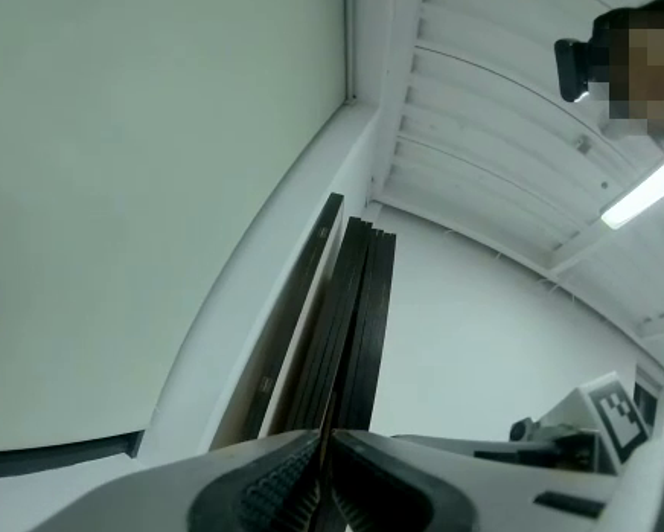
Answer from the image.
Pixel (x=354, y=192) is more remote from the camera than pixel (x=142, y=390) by 105.0 cm.
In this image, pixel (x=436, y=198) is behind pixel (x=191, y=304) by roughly 144.7 cm.
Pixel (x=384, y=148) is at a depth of 181.4 cm.
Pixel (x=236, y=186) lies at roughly 77.8 cm from the camera.
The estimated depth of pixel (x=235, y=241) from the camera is 86.9 cm.
